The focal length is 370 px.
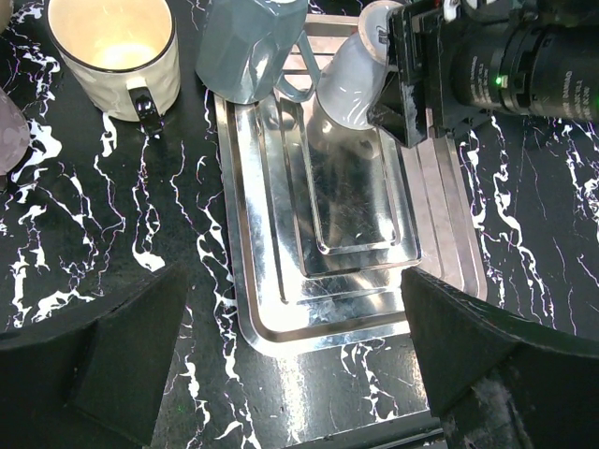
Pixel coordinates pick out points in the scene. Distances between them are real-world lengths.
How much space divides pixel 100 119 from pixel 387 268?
30.8 cm

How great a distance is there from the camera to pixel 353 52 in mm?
317

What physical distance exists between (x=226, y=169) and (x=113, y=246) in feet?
0.394

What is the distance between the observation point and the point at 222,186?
347mm

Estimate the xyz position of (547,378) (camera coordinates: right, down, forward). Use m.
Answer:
(0.044, 0.027, 0.064)

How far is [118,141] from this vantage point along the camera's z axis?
332mm

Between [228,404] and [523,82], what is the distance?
12.58 inches

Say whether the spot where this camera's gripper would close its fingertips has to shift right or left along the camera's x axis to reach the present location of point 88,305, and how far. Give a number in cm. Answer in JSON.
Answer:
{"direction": "left", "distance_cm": 5.5}

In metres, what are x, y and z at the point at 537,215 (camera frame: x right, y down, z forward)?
(0.281, -0.015, 0.429)

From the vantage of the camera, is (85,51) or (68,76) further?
(68,76)

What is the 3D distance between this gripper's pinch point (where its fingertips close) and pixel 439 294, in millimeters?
58

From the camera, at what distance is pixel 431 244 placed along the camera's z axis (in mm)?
386

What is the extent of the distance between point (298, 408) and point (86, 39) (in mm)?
361

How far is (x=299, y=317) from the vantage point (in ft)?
1.108

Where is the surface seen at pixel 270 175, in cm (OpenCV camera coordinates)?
(-2.9, -5.2, 35.9)

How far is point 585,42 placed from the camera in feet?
0.599

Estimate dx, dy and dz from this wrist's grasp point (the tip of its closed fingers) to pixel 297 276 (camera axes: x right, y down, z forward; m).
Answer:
(-0.002, 0.026, 0.196)

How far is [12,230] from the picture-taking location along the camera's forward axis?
0.976 feet

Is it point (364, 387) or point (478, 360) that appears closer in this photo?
point (478, 360)

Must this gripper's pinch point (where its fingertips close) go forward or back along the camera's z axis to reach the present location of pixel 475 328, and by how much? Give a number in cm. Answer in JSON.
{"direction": "back", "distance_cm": 6.0}

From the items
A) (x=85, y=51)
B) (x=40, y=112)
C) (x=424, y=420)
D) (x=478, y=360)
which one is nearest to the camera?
(x=478, y=360)

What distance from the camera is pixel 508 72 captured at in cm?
21.6

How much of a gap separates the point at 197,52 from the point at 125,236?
0.649 feet

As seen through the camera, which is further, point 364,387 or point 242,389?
point 364,387

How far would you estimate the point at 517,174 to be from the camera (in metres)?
0.434

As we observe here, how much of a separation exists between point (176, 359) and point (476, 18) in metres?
0.341

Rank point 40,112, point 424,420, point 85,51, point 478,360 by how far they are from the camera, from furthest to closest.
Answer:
point 424,420 → point 40,112 → point 85,51 → point 478,360
